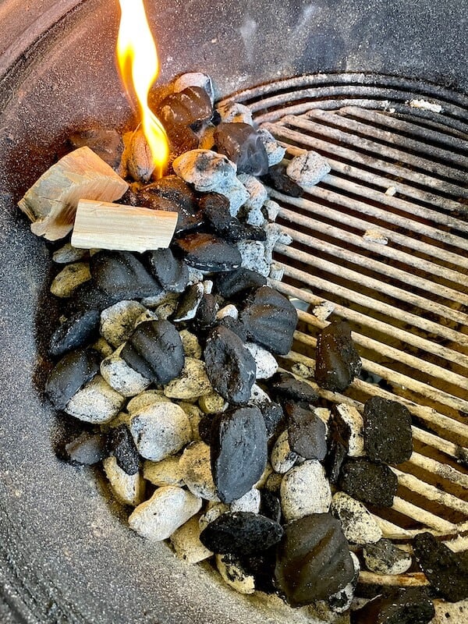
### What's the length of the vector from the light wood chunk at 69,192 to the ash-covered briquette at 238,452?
about 20 centimetres

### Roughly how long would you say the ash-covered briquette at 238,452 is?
about 6 centimetres

